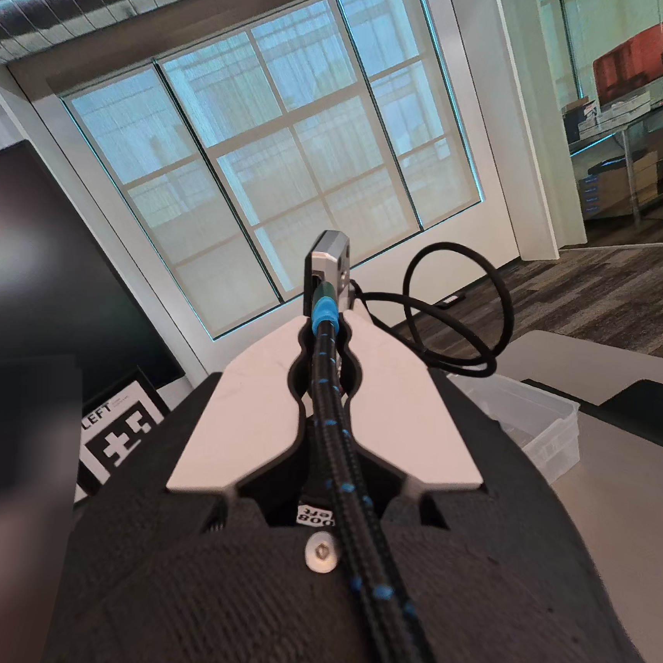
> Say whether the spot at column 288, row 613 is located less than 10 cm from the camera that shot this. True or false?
true
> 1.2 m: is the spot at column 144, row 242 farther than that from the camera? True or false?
true
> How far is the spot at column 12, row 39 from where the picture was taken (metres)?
1.597
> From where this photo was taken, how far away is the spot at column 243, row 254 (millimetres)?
2746
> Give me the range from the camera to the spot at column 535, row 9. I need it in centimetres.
248.8
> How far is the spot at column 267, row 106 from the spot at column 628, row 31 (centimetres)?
379.7
